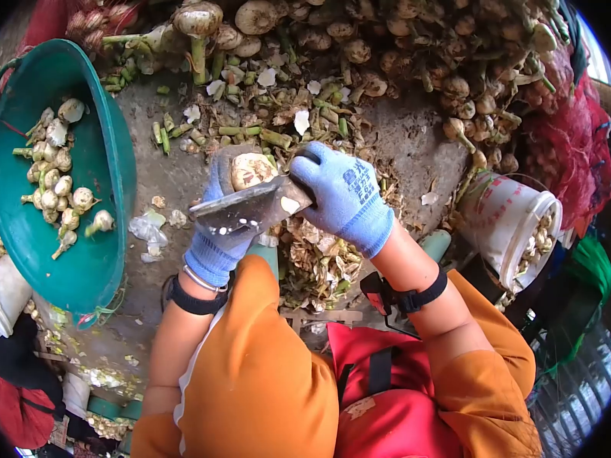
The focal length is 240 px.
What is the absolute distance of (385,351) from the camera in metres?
0.299

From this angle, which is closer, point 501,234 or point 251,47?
point 251,47

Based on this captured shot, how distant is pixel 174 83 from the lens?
32.1 cm

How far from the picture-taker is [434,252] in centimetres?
53.8

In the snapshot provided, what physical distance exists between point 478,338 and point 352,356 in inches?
8.00

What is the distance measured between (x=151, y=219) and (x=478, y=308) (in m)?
0.710

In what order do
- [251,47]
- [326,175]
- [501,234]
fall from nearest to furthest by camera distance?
1. [326,175]
2. [251,47]
3. [501,234]

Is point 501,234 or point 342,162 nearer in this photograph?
point 342,162

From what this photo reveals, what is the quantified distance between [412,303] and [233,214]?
0.243m

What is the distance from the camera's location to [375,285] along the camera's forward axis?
1.021ft

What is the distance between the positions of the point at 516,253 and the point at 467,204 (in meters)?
0.205

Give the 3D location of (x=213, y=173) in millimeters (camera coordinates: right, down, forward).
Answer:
(-91, -56, 216)

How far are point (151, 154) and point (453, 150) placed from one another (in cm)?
67.9

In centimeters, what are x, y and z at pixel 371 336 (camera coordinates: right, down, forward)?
(12.0, 19.1, 37.7)

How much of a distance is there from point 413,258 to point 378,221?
66mm

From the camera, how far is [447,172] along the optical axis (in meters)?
0.490

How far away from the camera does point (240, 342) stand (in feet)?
0.610

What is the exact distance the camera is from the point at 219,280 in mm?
234

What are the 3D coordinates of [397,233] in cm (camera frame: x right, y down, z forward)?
(10.9, 0.5, 26.5)

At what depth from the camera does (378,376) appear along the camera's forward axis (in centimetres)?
27.2

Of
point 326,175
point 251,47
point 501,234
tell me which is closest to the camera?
point 326,175

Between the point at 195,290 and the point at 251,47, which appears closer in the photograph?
the point at 195,290

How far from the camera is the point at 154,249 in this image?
0.458 meters
